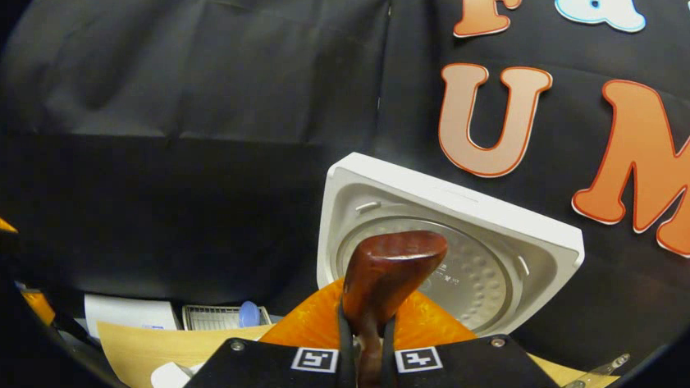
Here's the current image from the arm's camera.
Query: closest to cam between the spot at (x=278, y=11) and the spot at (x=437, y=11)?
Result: spot at (x=437, y=11)
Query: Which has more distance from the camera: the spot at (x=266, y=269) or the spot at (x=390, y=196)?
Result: spot at (x=266, y=269)
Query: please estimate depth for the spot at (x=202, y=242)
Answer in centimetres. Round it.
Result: 83
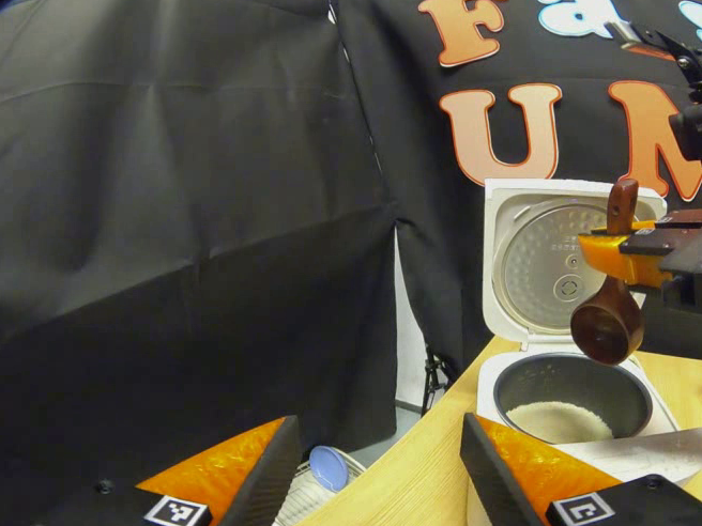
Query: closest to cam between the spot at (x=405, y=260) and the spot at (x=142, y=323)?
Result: spot at (x=142, y=323)
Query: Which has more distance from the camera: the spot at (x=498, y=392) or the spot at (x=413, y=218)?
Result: spot at (x=413, y=218)
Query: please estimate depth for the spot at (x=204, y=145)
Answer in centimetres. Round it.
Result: 58
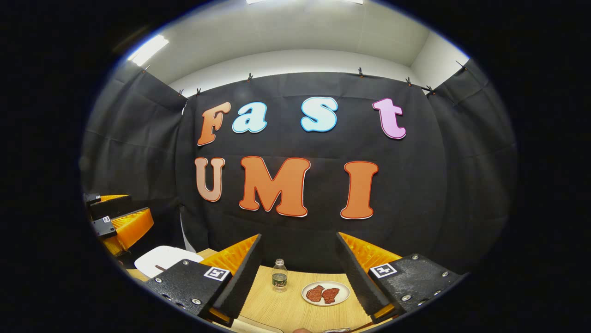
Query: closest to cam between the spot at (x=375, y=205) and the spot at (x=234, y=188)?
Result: spot at (x=375, y=205)
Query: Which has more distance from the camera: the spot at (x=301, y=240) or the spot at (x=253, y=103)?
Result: spot at (x=253, y=103)
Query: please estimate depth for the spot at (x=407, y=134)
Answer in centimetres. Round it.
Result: 62
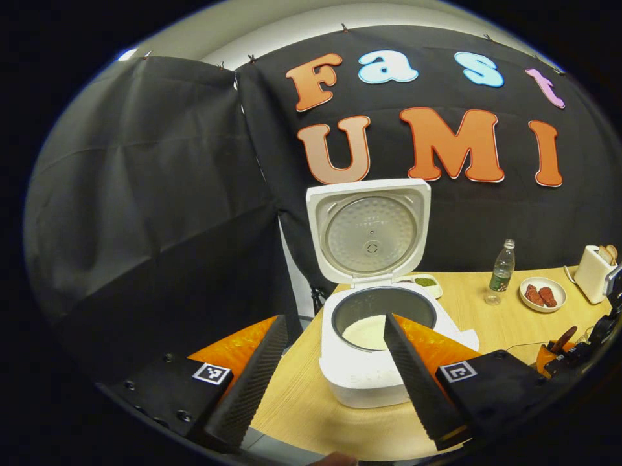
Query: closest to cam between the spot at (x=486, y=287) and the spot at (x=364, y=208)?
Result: spot at (x=364, y=208)
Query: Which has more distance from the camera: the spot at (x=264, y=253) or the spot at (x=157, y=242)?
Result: spot at (x=264, y=253)
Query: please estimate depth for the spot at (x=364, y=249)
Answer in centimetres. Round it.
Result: 43
